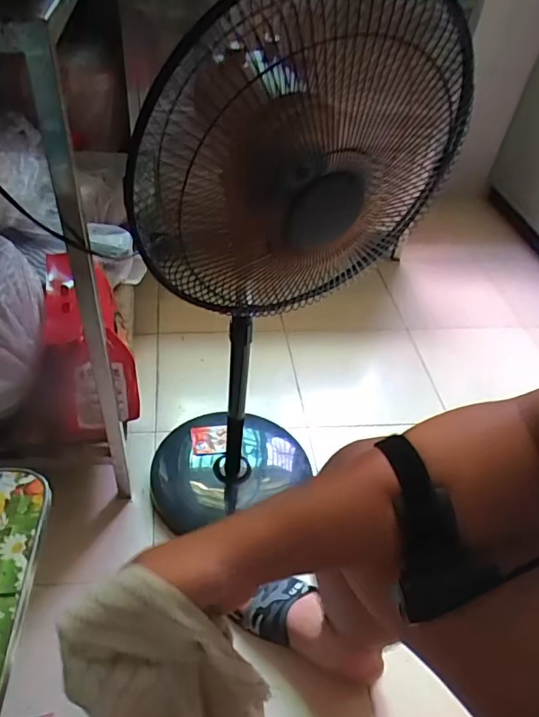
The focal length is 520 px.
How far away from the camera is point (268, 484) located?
3.387ft

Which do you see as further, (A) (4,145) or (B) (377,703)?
(A) (4,145)

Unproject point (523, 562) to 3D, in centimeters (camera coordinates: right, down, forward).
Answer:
(17.9, 14.6, 37.1)

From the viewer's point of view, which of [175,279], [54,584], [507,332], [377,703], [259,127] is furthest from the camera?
[507,332]

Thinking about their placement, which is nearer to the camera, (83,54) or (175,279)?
(175,279)

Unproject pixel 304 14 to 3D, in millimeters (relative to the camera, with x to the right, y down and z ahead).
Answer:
(24, -258, 430)

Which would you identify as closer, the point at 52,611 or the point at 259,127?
the point at 259,127

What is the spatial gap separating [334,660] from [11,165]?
1.058m

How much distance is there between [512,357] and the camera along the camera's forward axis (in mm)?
1721

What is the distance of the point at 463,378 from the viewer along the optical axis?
173.6 cm

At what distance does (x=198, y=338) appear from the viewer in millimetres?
1564

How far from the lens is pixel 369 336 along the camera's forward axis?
5.188ft

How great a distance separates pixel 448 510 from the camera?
1.140 ft

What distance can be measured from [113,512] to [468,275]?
1.359 meters

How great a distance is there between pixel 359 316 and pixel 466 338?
1.264 feet

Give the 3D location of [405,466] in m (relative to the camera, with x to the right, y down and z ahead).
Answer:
(0.093, 0.076, 0.362)

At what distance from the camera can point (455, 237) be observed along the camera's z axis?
1.796m

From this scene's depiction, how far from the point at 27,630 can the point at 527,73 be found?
6.481ft

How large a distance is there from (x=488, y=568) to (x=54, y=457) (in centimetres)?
79.8

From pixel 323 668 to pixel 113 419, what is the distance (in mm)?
525

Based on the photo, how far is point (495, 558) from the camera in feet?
1.185

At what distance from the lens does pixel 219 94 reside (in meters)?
0.420

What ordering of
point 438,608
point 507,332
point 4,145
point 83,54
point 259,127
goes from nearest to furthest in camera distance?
point 438,608 → point 259,127 → point 4,145 → point 83,54 → point 507,332
